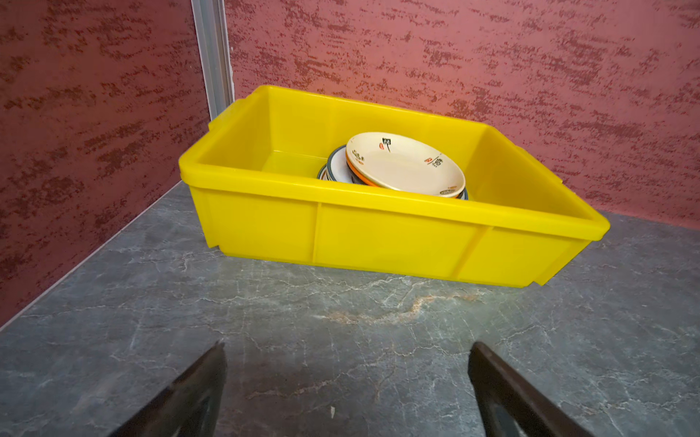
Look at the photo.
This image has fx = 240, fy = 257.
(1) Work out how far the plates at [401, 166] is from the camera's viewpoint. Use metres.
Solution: 0.330
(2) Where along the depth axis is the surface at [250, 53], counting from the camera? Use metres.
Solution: 0.415
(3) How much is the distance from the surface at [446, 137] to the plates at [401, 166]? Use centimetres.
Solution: 12.3
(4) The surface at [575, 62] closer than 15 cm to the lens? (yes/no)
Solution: no
